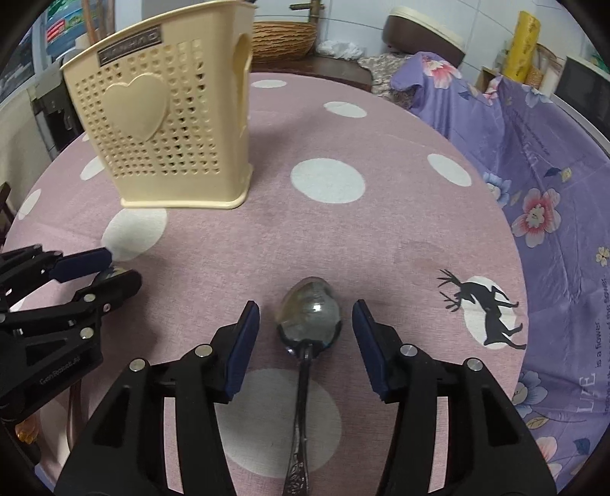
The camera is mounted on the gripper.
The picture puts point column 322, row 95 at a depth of 362 mm.
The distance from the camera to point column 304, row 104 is 327 mm.
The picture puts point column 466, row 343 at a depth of 130 mm.
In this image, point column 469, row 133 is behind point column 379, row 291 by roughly 294 mm.
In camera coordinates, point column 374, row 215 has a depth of 192 mm.
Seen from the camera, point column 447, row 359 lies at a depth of 124 mm.
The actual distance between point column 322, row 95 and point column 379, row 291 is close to 371 mm.
